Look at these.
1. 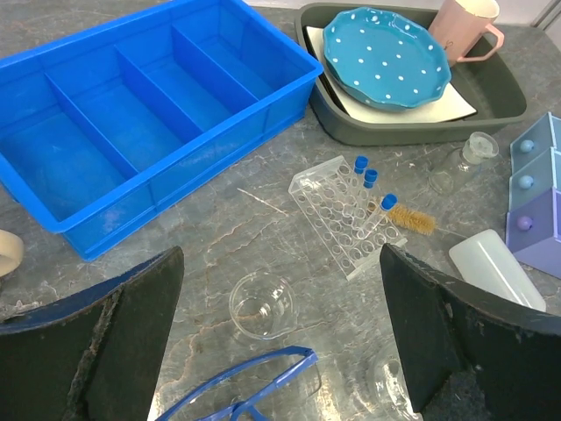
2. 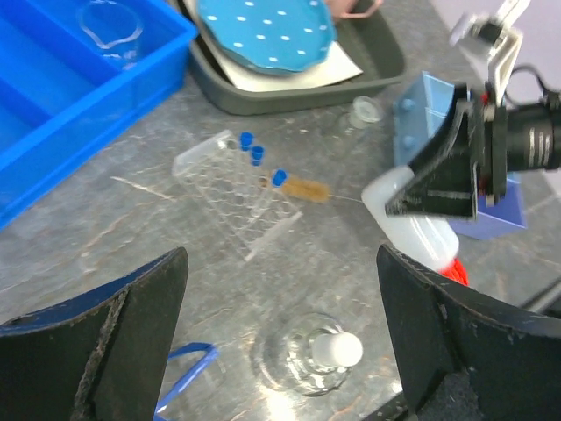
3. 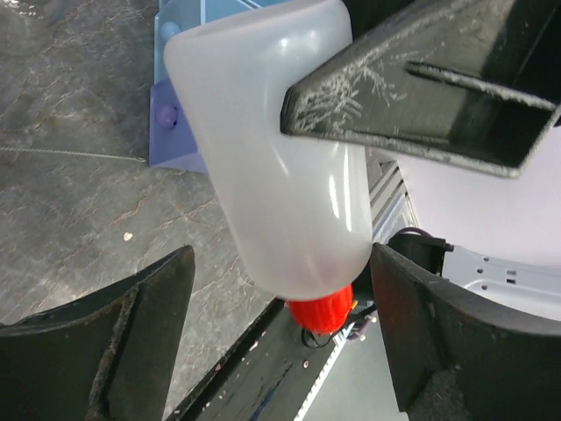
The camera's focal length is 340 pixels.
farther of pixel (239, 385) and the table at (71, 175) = Pixel (239, 385)
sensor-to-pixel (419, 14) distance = 8.7 cm
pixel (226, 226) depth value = 35.7 cm
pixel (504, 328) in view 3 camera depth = 6.4 cm
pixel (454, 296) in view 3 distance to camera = 8.9 cm
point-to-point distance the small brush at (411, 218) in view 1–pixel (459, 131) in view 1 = 16.4 cm
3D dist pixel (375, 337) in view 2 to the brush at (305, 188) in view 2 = 19.7 cm
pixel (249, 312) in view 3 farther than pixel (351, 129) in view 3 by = 27.1 cm
